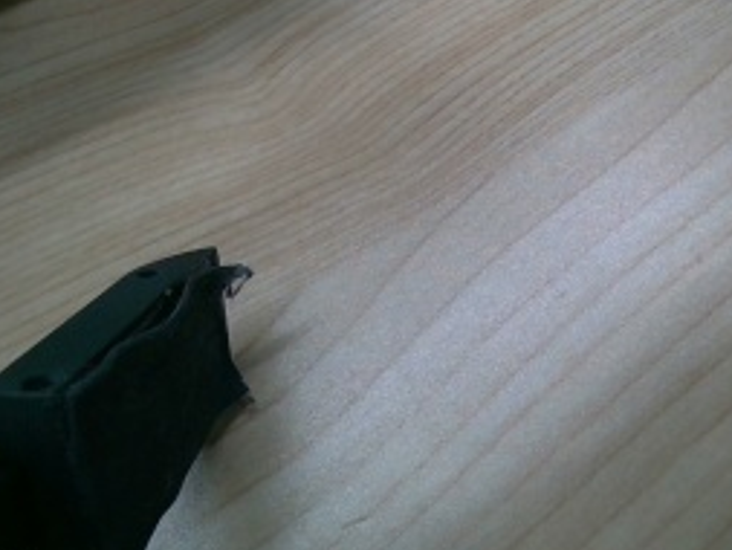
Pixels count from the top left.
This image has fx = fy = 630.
What's the depth of pixel 357,493 in this frame? Use millimeters.
It's about 93 mm away.
Which one's nearer, pixel 597,447 or pixel 597,149?
Pixel 597,447 is closest.
Looking at this photo, what's the depth of pixel 438,311? Use millimeters.
Roughly 103 mm.
Please tell me whether pixel 614,13 or pixel 724,380 is farther from the camera.
That would be pixel 614,13.
